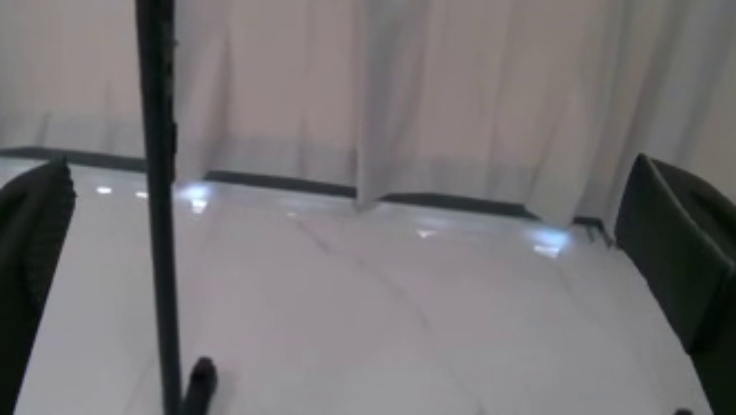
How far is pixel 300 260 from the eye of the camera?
140.7cm

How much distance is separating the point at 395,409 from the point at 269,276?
0.382 metres

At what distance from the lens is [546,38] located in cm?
145.5

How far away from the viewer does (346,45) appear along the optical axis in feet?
4.854

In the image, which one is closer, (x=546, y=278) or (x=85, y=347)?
(x=85, y=347)

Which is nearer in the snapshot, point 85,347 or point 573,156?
point 85,347

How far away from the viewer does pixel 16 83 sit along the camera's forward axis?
5.087 feet

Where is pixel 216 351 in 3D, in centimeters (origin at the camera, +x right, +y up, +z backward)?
(-24.9, -23.7, -115.9)

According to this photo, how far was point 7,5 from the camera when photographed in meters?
1.454

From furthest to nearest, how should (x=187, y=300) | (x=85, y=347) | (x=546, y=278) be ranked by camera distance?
(x=546, y=278) → (x=187, y=300) → (x=85, y=347)

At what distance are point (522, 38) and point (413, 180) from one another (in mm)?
373

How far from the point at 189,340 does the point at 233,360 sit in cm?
8.5

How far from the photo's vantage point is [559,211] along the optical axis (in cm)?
156.5

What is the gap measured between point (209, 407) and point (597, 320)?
28.44 inches

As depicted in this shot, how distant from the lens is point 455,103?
5.055ft

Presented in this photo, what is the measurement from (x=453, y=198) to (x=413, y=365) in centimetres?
51.8

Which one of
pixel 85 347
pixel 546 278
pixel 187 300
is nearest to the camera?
pixel 85 347

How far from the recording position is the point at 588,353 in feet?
4.168

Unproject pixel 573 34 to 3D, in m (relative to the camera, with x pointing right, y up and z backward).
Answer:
(0.395, 0.337, -1.441)

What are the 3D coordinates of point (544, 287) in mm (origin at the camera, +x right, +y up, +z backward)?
(334, -154, -1423)

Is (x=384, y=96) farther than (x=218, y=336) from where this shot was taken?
Yes

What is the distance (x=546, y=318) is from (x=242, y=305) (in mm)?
549

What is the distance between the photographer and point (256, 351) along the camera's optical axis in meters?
1.171
